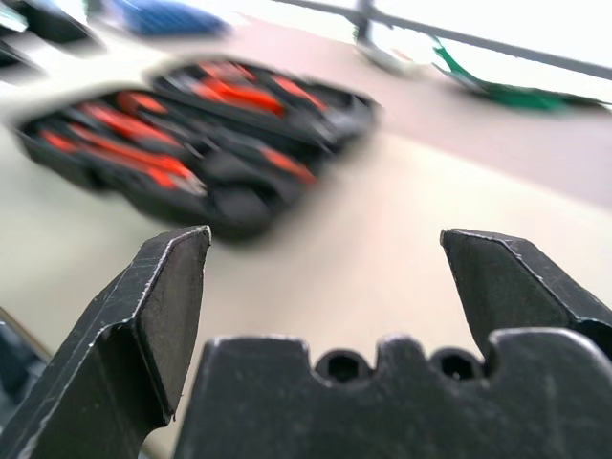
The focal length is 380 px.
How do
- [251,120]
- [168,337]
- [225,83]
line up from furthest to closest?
[225,83] → [251,120] → [168,337]

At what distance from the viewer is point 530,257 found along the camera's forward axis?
0.071 m

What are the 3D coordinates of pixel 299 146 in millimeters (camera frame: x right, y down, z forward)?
(-2, -74, 350)

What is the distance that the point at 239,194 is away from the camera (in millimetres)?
291

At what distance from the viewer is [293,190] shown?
0.290 meters

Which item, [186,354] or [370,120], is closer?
[186,354]

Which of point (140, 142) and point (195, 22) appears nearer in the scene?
point (140, 142)

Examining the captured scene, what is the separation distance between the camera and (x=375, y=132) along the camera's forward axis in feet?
1.510

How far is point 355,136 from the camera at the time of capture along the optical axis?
38.6cm

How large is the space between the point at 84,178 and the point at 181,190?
3.05 inches

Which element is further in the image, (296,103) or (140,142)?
(296,103)

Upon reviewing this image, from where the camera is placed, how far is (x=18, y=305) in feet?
0.691

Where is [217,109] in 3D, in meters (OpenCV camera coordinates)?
(-0.086, -0.120, 0.386)

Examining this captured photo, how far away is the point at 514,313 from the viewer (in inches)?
2.84

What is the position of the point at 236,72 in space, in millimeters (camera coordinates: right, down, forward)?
(-83, -198, 482)

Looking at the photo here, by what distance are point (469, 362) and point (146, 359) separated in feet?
0.163

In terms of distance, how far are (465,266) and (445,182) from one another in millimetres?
313

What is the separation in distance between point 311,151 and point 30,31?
24.2 cm

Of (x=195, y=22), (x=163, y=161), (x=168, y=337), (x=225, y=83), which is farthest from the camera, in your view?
(x=195, y=22)

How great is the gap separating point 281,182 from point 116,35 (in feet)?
1.878

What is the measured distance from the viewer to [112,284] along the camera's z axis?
66 millimetres

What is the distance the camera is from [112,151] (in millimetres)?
311

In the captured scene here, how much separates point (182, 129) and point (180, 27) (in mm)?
401
